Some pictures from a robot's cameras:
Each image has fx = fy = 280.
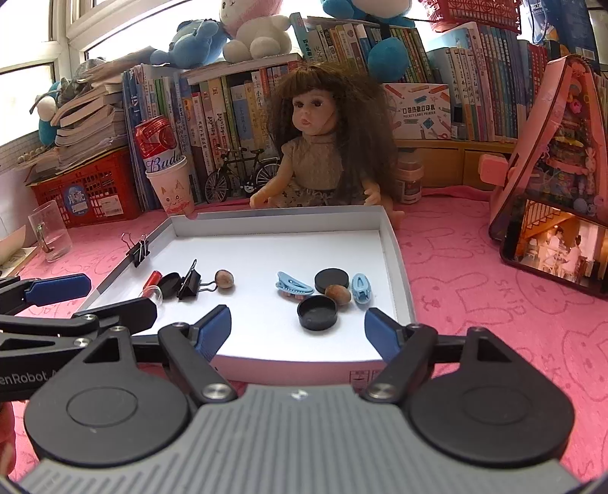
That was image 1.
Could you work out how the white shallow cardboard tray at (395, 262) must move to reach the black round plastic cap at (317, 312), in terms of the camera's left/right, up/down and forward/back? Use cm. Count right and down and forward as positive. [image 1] -7.4, +4.0, -2.1
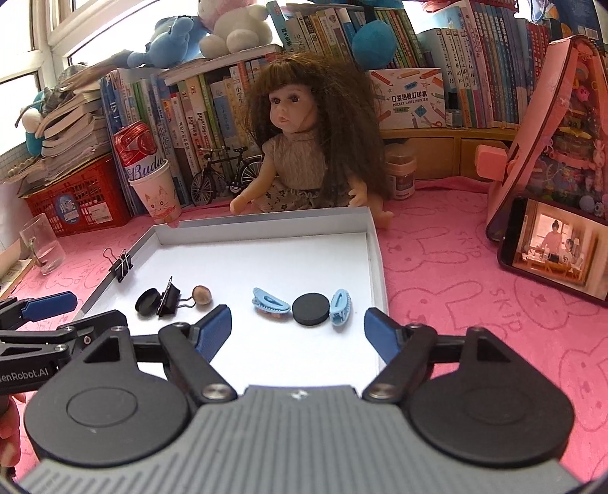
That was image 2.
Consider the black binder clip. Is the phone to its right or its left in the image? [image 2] right
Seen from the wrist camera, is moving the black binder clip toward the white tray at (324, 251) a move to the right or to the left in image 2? right
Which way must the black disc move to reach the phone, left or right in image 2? right
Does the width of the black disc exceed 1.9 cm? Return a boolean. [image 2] True
